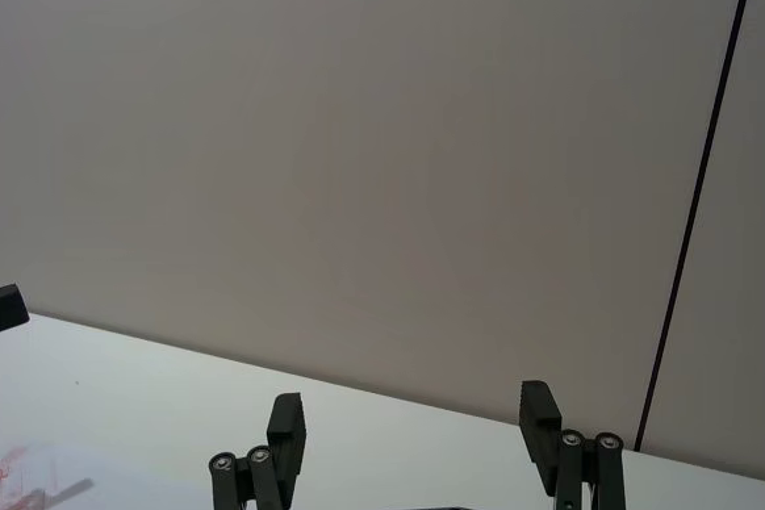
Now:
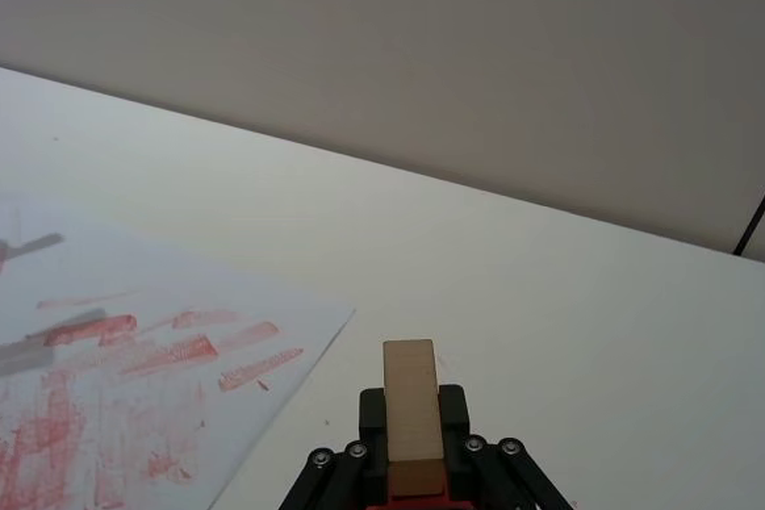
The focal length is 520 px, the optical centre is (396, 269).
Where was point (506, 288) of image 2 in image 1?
[460, 498]
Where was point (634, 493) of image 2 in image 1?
out of view
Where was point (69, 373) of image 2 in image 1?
out of view
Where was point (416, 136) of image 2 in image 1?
[380, 367]
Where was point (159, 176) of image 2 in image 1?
[170, 415]
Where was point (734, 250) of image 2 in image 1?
[634, 446]
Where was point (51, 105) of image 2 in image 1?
[71, 350]
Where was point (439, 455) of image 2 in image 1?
out of view
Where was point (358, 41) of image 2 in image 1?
[331, 301]
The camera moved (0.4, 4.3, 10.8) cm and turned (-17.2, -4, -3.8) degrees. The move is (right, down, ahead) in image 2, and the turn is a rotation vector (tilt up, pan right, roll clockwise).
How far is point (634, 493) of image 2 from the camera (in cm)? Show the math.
Same point in image 1: out of view, so can't triangulate
Depth by eye ≈ 21.8 cm
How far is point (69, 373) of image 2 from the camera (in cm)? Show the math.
Same point in image 1: out of view, so can't triangulate
Depth by eye ≈ 24.4 cm
